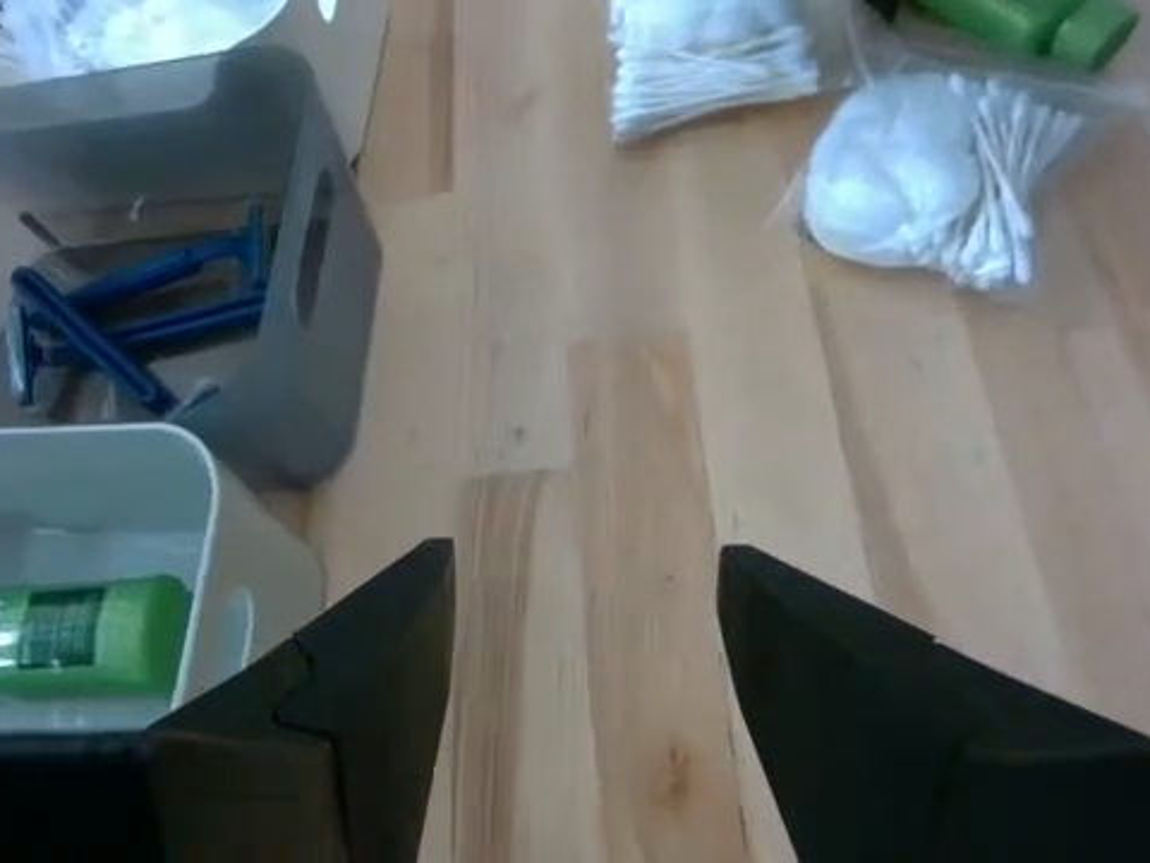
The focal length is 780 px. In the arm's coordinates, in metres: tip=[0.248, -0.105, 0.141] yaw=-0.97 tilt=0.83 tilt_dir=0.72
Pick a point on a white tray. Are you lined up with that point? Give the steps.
White tray: pixel (252, 557)
Spot straight below the gripper: (616, 712)
Offset right in the image ≈ -0.098 m
Offset up in the image ≈ 0.037 m
Image right, in the arm's axes = (cos(yaw), sin(yaw)) = (cos(-0.97), sin(-0.97)) = (0.565, -0.825)
Image up, in the arm's axes = (-sin(yaw), cos(yaw)) = (0.825, 0.565)
Move = offset right * image right + offset up * image up = -0.098 * (0.565, -0.825) + 0.037 * (0.825, 0.565) = (-0.025, 0.102) m
Goal = tip + move = (0.248, -0.105) + (-0.025, 0.102) = (0.223, -0.003) m
Distance to move = sqrt((-0.025)^2 + 0.102^2) = 0.105 m
Lined up (within 0.02 m)? 0.105 >= 0.02, so no
